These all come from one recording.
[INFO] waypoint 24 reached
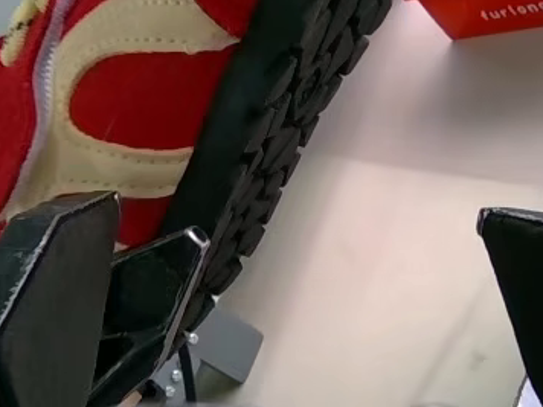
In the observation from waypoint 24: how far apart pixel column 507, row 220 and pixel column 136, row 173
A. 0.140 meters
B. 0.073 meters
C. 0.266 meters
B.

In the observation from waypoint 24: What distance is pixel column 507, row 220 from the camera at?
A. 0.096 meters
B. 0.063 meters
A.

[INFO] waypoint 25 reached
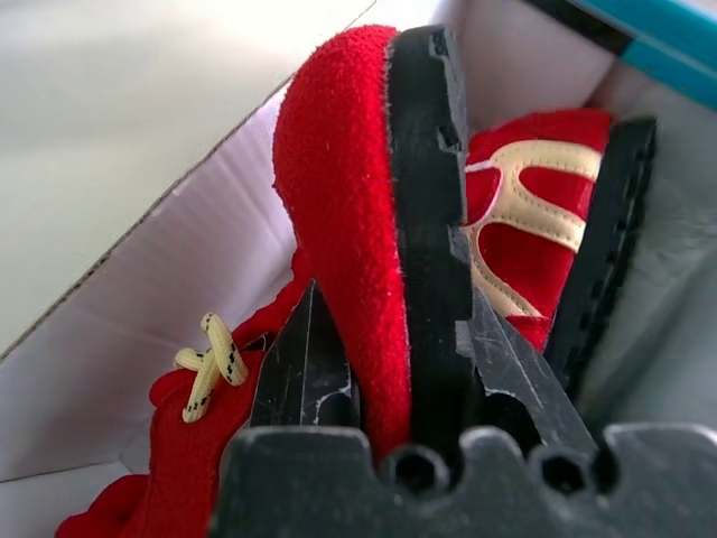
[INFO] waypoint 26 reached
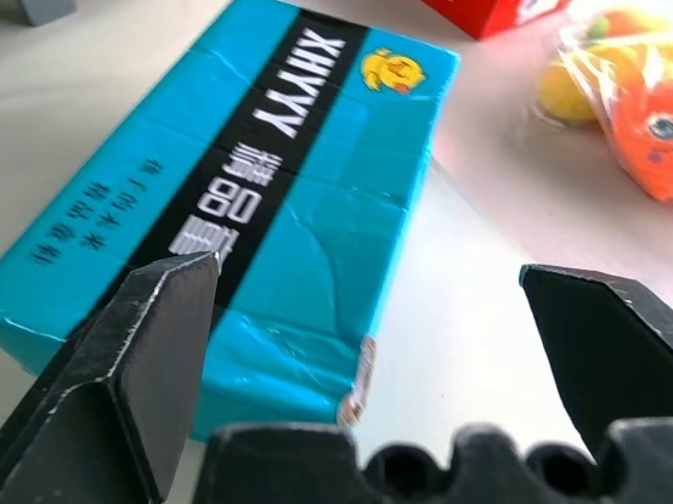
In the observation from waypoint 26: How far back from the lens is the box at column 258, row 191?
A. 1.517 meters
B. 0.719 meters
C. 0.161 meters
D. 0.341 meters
C.

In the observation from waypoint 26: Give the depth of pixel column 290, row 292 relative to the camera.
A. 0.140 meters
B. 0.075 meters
A.

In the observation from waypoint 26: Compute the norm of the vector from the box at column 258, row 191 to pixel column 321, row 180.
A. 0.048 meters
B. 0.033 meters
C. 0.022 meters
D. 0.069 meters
C.

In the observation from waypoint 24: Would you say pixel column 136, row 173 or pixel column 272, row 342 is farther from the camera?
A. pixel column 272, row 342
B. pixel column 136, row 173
A.

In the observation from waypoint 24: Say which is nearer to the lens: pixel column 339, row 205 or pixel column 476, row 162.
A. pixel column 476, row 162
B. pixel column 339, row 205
A.

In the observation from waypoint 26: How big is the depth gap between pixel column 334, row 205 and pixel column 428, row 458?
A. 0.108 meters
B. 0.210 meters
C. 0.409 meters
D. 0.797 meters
A.

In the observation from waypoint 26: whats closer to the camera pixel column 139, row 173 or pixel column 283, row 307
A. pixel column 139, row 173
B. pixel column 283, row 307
B.

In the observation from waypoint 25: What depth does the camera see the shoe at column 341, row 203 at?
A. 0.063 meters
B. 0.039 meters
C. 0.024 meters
A.

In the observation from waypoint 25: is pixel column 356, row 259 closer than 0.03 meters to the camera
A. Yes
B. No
B.

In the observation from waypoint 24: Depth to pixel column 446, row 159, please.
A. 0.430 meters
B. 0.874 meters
A.

